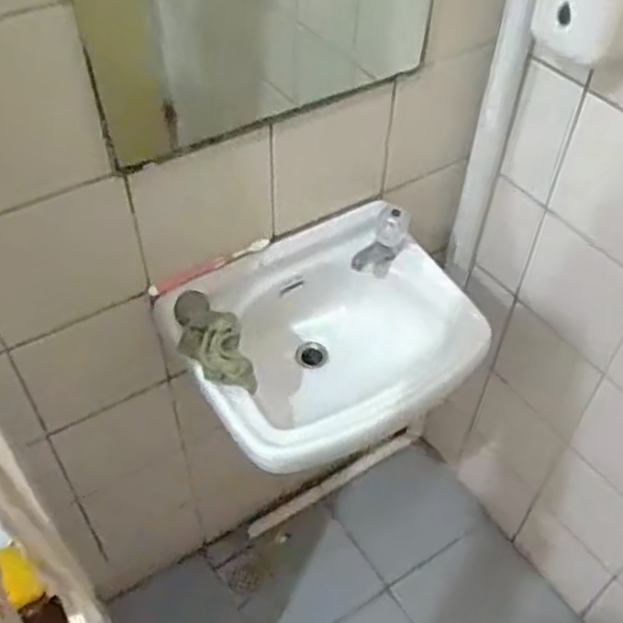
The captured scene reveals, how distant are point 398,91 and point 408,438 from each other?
873 mm

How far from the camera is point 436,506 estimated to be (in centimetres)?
153.9

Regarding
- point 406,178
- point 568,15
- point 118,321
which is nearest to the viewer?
point 568,15

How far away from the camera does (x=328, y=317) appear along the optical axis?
3.621ft

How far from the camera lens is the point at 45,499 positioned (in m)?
1.12

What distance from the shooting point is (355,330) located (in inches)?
43.57

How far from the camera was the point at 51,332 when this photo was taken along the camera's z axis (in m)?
0.92

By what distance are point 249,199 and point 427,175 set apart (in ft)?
1.02

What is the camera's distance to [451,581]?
4.810 ft

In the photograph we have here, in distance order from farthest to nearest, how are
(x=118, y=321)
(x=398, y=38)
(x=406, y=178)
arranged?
1. (x=398, y=38)
2. (x=406, y=178)
3. (x=118, y=321)

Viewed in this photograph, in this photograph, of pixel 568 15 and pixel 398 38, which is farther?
pixel 398 38

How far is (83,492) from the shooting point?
1174 mm

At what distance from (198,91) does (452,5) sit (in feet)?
4.10

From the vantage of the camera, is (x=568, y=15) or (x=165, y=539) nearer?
(x=568, y=15)

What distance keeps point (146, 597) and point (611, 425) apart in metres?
0.96

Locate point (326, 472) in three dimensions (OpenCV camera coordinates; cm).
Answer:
(3.2, 36.5, 158.6)

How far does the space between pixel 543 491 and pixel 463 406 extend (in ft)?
0.80

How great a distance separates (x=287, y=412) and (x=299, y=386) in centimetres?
5.4

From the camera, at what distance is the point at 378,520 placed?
5.107 feet

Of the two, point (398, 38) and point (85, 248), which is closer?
point (85, 248)

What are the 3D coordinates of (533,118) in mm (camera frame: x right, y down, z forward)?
(320, -277, 1041)

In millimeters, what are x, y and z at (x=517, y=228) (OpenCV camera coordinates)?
(335, -134, 1164)

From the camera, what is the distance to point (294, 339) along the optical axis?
110.3 centimetres
